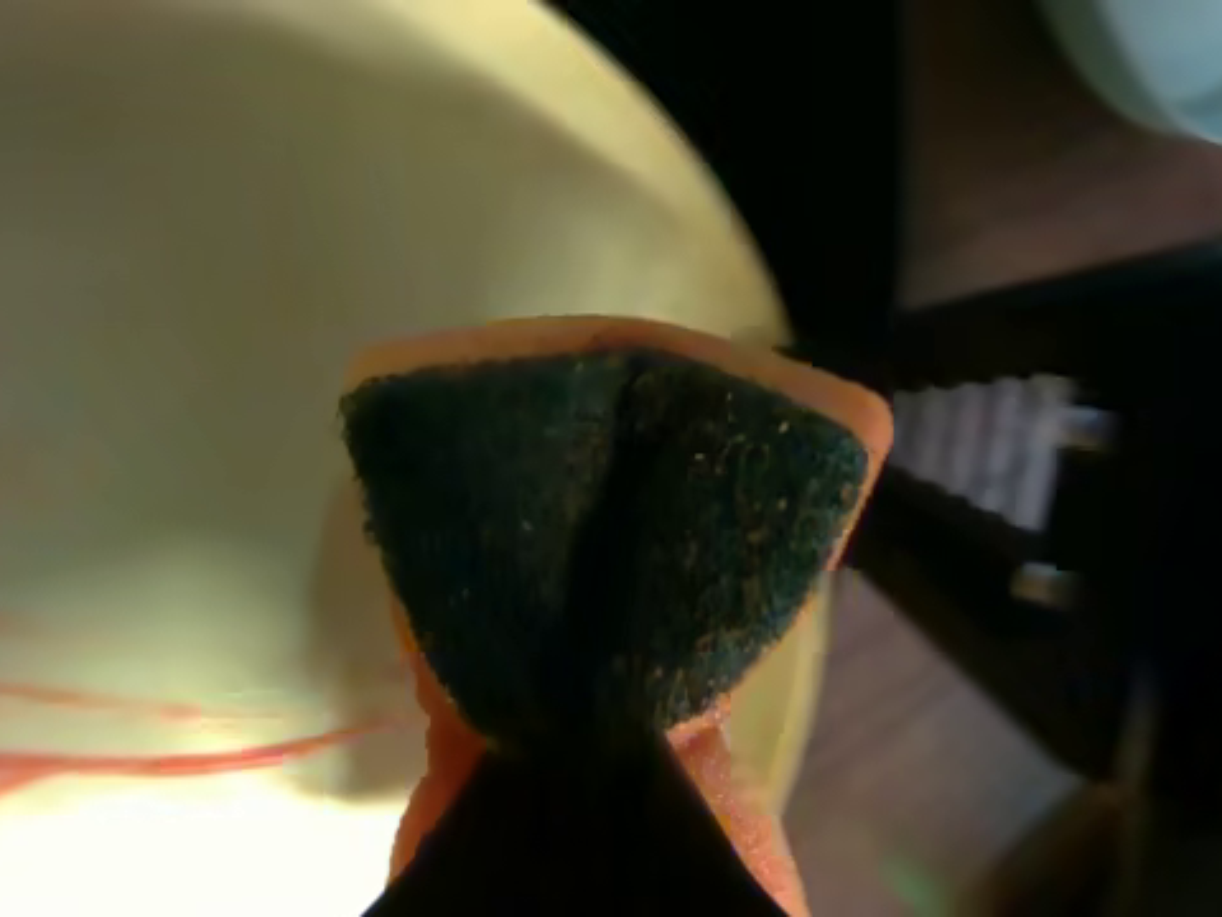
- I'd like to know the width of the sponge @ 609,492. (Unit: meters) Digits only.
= 0.042
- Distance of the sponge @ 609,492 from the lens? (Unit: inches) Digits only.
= 2.9
